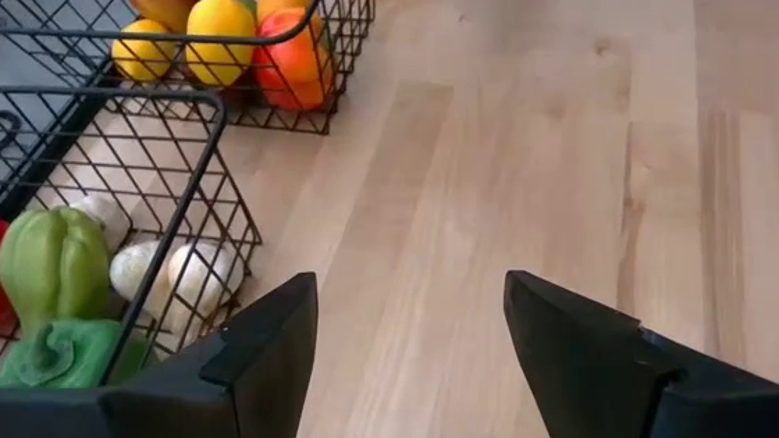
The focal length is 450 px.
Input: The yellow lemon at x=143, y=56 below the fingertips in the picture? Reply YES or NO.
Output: NO.
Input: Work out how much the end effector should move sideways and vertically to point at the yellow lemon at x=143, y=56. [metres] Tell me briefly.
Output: Approximately 0.227 m to the left and 0.056 m up.
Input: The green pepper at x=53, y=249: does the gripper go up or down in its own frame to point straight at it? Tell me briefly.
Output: You'd move down.
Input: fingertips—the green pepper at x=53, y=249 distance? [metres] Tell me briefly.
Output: Around 0.265 m to the green pepper at x=53, y=249.
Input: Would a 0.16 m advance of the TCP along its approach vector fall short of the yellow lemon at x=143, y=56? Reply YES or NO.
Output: YES
